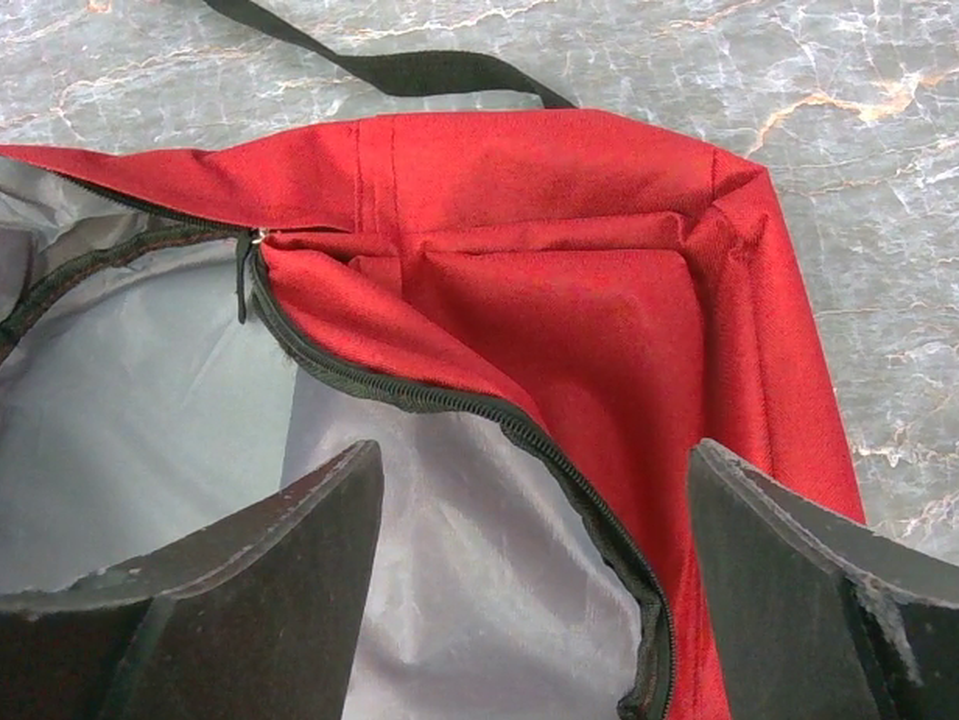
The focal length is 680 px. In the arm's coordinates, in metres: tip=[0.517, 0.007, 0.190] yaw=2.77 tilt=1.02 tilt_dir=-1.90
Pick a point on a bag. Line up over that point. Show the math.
Bag: at (441, 312)
Where the gripper would land: (560, 456)
Error right in the image ≈ -0.056 m
Error up in the image ≈ 0.067 m
Image right, in the arm's axes = (cos(yaw), sin(yaw)) = (cos(2.77), sin(2.77)) = (-0.932, 0.363)
Image up, in the arm's axes = (-sin(yaw), cos(yaw)) = (-0.363, -0.932)
Move = error right × image right + error up × image up = -0.056 × (-0.932, 0.363) + 0.067 × (-0.363, -0.932) = (0.028, -0.083) m
Goal = tip + move = (0.517, 0.007) + (0.028, -0.083) = (0.545, -0.076) m
Length of the move = √(0.028² + (-0.083)²) = 0.088 m
Lined up to begin with (within 0.02 m)? 0.088 ≥ 0.02, so no
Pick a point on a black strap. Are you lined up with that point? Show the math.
Black strap: at (441, 70)
Where the gripper would land: (560, 456)
Error right in the image ≈ -0.062 m
Error up in the image ≈ 0.199 m
Image right, in the arm's axes = (cos(yaw), sin(yaw)) = (cos(2.77), sin(2.77)) = (-0.932, 0.363)
Image up, in the arm's axes = (-sin(yaw), cos(yaw)) = (-0.363, -0.932)
Move = error right × image right + error up × image up = -0.062 × (-0.932, 0.363) + 0.199 × (-0.363, -0.932) = (-0.014, -0.208) m
Goal = tip + move = (0.517, 0.007) + (-0.014, -0.208) = (0.503, -0.201) m
Length of the move = √((-0.014)² + (-0.208)²) = 0.208 m
Lined up (within 0.02 m)? 0.208 ≥ 0.02, so no
